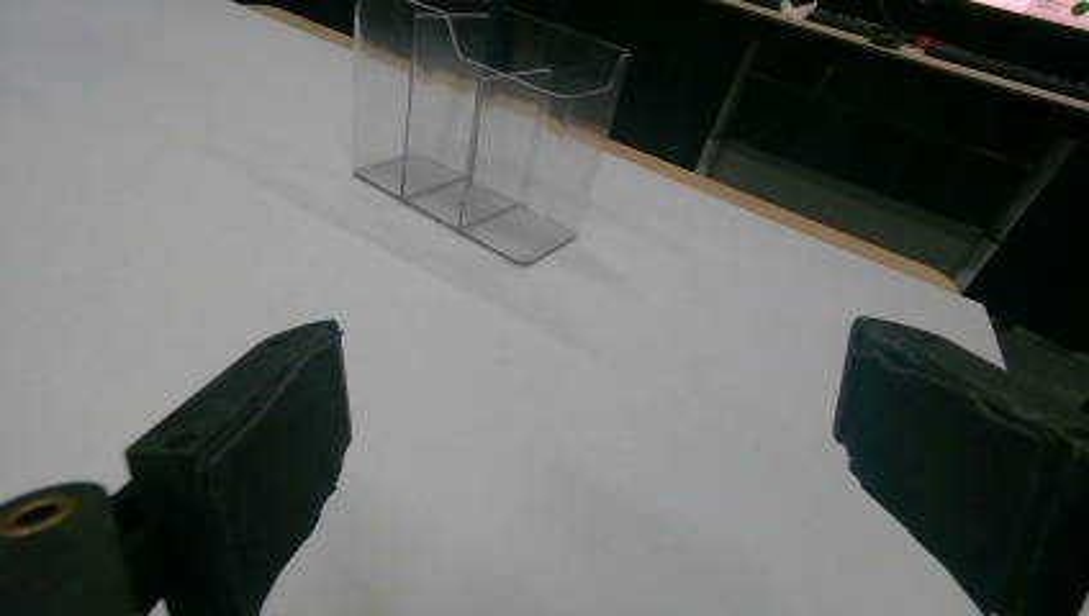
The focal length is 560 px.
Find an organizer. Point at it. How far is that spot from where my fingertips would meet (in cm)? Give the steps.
Where the fingertips would meet: pixel (587, 340), depth ~ 11.2 cm
Organizer: pixel (489, 91), depth ~ 24.8 cm
Forward = object depth - fingertip depth = 24.8 - 11.2 = 13.6 cm
Right of the fingertips ~ -3.3 cm
Down from the fingertips ~ -10.3 cm
Straight-line distance = sqrt(forward**2 + right**2 + down**2) = sqrt(13.6**2 + (-3.3)**2 + (-10.3)**2) = 17.4 cm
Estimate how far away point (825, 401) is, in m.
0.25
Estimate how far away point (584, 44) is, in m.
0.28
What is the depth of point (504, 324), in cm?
24.4
